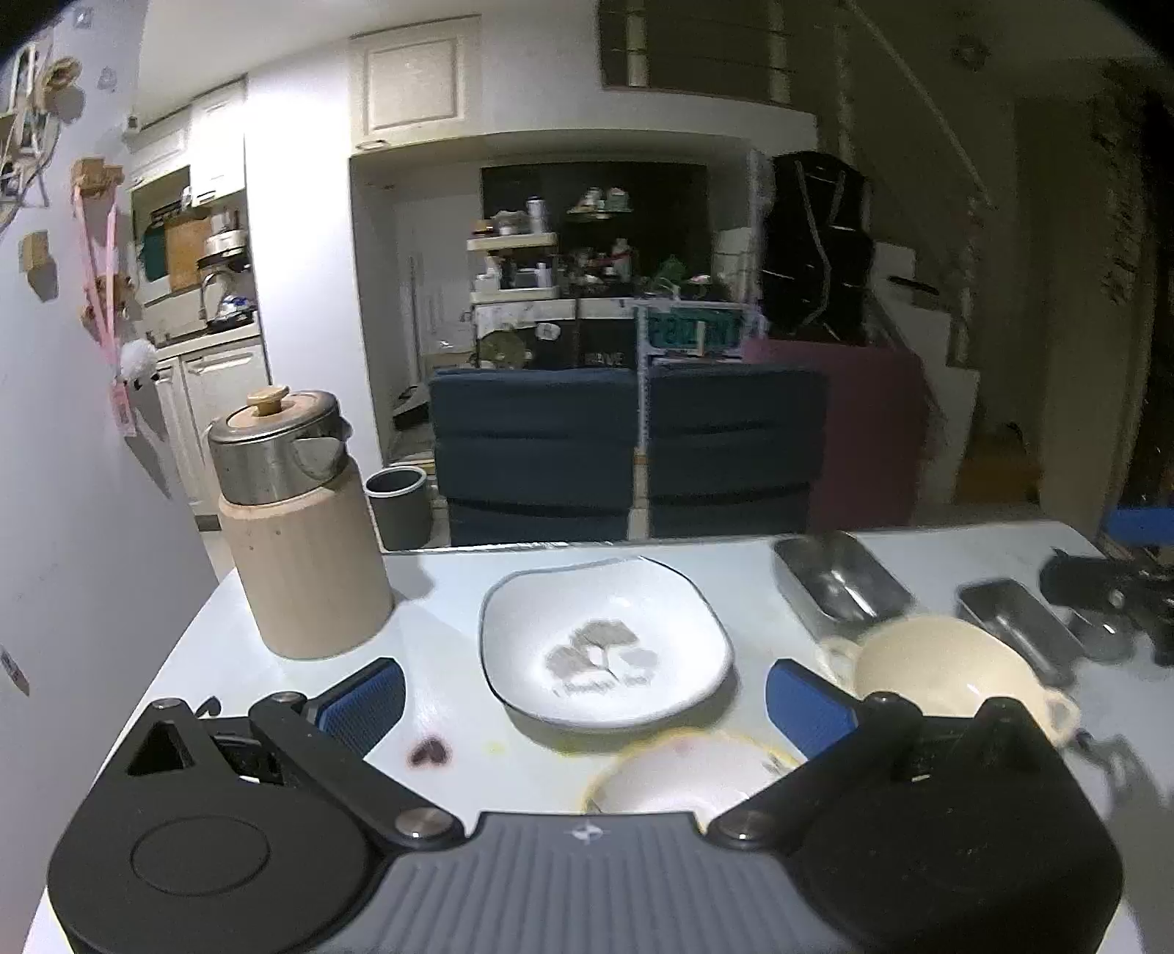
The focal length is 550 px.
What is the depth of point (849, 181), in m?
1.50
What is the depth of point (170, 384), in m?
1.81
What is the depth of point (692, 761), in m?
0.33
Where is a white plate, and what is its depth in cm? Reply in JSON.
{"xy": [613, 643], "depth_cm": 47.7}
